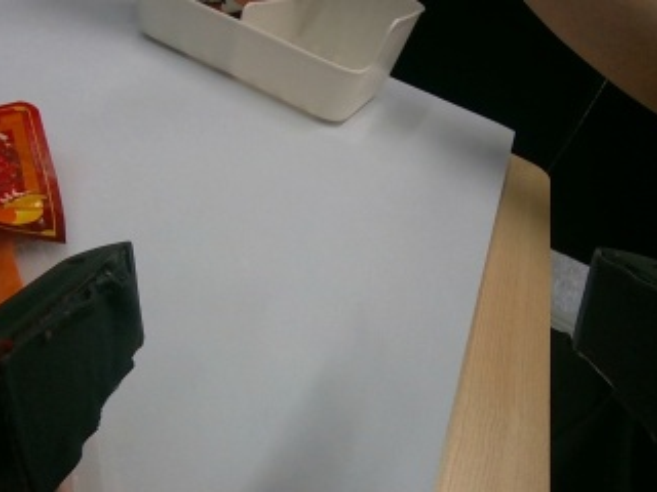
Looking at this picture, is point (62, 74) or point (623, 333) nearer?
point (623, 333)

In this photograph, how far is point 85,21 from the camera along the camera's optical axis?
0.386m

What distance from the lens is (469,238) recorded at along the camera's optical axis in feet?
1.027

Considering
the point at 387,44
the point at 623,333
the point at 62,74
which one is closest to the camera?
the point at 623,333

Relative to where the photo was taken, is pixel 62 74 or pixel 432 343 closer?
pixel 432 343

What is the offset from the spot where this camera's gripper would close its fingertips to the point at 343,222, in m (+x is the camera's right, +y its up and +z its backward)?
(0.003, 0.022, -0.167)

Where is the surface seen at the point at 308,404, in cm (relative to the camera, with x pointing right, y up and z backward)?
(-0.8, -6.4, -18.0)

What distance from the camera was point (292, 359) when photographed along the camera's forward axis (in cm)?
19.4

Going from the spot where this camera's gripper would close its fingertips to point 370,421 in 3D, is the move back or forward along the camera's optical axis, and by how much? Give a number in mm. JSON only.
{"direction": "forward", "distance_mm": 70}

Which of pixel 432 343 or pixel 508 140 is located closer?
pixel 432 343

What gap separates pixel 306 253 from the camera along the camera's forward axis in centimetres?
24.8

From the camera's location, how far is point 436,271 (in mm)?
273

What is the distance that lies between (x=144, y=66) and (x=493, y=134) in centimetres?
35.4

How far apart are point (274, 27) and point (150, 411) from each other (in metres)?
0.362

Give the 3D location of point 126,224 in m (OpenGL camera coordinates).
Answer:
(-0.102, 0.011, -0.222)

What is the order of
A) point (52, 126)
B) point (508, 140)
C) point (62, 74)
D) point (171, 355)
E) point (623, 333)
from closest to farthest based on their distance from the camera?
point (623, 333) < point (171, 355) < point (52, 126) < point (62, 74) < point (508, 140)

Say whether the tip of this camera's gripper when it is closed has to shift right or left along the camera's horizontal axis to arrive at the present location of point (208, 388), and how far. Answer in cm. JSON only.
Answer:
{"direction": "left", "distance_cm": 5.3}

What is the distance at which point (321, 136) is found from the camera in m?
0.359

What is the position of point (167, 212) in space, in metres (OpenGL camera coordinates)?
(-0.087, 0.018, -0.239)

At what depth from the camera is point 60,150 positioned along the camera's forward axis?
248mm

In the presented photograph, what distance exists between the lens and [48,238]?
0.188m

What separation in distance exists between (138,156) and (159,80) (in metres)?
0.111

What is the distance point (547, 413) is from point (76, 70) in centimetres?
38.1

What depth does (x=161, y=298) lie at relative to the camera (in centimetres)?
19.6

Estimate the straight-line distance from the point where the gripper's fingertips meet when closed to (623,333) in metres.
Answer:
0.058

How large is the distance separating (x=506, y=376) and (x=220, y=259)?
170mm

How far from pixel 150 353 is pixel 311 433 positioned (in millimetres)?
70
